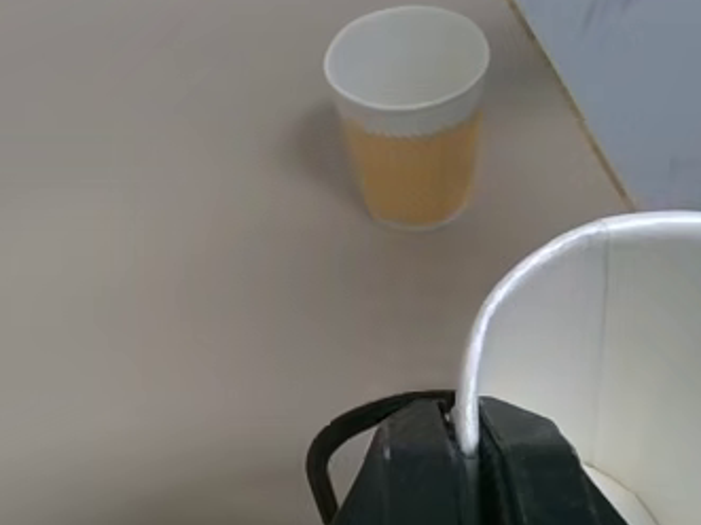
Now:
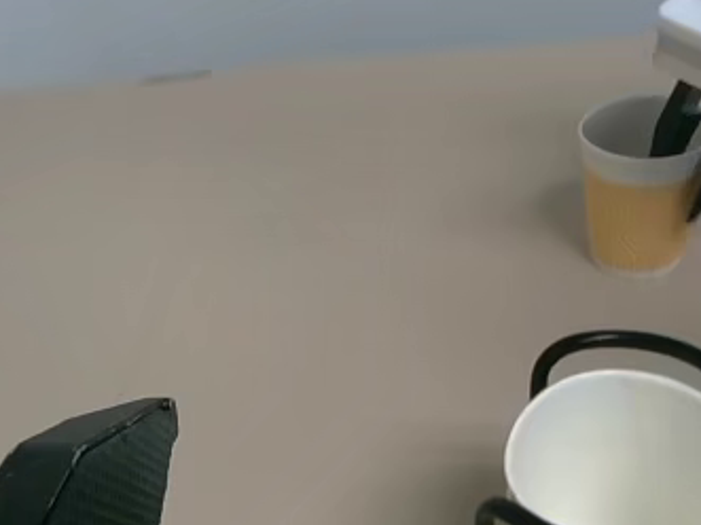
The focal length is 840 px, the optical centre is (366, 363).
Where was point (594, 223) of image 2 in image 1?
[365, 175]
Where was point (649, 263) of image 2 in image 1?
[436, 212]
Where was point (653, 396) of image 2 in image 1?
hidden
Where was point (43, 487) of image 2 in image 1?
on the gripper
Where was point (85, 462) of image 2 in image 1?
on the gripper
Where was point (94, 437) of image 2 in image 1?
on the gripper
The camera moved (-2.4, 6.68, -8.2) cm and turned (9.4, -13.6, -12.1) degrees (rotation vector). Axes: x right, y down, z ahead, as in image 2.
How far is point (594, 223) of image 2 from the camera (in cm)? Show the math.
Match in image 1: (365, 175)
Lens distortion: small
Corrected for the turn = (365, 175) rotated by (-9.4, 13.6, 12.1) degrees = (591, 337)
Disparity in y = 337 - 223 = 114 px
Pixels from centre = 337 - 363 = -26 px
Depth = (focal length * move down - pixels from centre * move ahead) / disparity = (840 * 6.68 - (-26) * (-8.2)) / 114 = (5611.2 - 213.2) / 114 = 5398 / 114 = 47.4 cm
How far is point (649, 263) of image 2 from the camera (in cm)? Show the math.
Match in image 1: (436, 212)
Lens distortion: small
Corrected for the turn = (436, 212) rotated by (-9.4, 13.6, 12.1) degrees = (658, 387)
Disparity in y = 387 - 263 = 124 px
Pixels from centre = 387 - 363 = 24 px
Depth = (focal length * move down - pixels from centre * move ahead) / disparity = (840 * 6.68 - 24 * (-8.2)) / 124 = (5611.2 - (-196.8)) / 124 = 5808 / 124 = 46.8 cm
